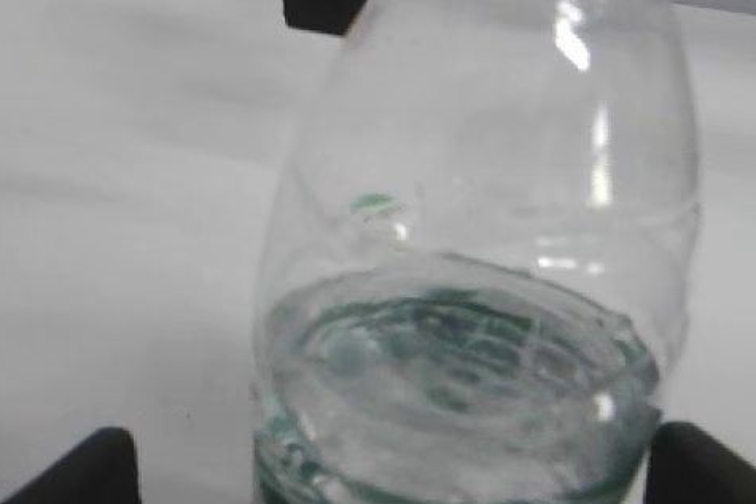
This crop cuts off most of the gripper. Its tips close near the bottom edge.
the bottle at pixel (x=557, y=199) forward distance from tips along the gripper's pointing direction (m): 0.214
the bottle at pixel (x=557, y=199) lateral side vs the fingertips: right
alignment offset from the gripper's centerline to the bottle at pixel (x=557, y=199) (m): right: 0.072 and down: 0.021
